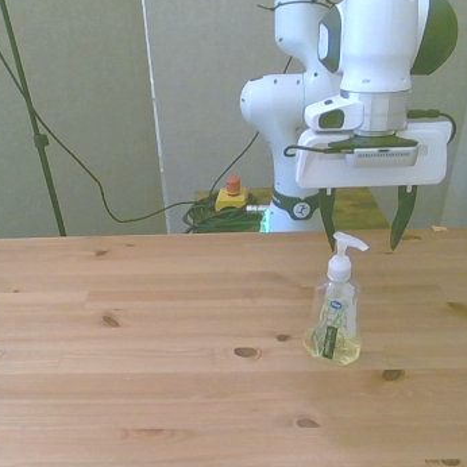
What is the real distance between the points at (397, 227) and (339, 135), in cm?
16.3
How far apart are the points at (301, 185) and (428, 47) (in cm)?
23.8
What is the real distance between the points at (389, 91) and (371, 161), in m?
0.095
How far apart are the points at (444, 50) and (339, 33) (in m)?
0.149
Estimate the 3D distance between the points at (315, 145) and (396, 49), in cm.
14.2
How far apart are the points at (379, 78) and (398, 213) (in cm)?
19.0
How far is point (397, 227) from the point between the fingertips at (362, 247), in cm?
5.7
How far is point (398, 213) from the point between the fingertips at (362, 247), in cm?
7.1
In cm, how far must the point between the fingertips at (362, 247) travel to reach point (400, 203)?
8.4
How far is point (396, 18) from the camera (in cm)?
59.0
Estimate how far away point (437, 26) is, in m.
0.674
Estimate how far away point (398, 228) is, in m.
0.738
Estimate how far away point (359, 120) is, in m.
0.645
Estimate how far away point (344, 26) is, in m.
0.630
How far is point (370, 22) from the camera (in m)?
0.597
